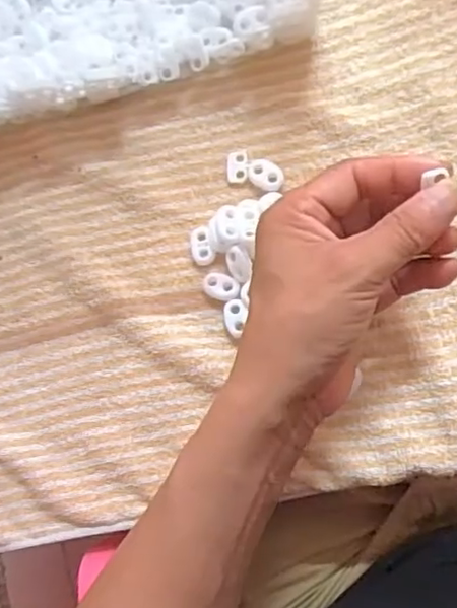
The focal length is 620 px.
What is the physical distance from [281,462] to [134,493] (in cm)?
10.8

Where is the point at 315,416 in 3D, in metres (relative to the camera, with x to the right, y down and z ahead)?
(0.041, 0.053, 0.290)

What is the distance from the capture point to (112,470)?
359mm

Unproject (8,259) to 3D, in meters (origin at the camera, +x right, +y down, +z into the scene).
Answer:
(-0.142, -0.028, 0.404)

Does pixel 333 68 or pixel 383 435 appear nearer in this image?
pixel 383 435

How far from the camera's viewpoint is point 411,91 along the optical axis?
0.38 metres

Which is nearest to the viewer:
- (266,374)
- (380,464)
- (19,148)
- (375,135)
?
(266,374)

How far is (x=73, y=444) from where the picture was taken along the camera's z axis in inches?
14.48

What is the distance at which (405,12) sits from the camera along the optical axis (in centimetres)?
39.4

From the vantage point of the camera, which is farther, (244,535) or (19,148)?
(19,148)

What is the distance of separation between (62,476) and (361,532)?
0.20 metres

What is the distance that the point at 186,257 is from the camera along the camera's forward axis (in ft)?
1.26

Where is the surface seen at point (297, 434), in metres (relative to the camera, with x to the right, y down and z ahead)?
(0.032, 0.062, 0.289)

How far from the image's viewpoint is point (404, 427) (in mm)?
342

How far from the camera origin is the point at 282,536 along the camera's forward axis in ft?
1.28

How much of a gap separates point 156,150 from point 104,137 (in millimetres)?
38

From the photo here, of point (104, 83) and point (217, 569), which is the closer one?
point (217, 569)

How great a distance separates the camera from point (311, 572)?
386 millimetres

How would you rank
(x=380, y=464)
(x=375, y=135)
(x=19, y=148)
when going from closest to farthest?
1. (x=380, y=464)
2. (x=375, y=135)
3. (x=19, y=148)

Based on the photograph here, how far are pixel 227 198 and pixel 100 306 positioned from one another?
101mm

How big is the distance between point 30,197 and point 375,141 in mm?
216

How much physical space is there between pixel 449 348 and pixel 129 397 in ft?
0.61

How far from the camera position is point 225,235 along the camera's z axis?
1.215 ft
